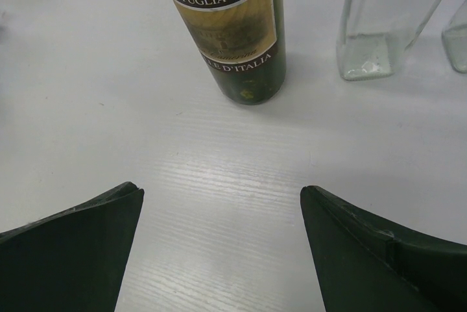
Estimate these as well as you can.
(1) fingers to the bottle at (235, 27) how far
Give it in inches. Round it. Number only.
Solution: 4
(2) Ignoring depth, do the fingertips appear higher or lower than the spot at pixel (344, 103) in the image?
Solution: lower
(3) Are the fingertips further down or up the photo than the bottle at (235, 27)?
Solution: down
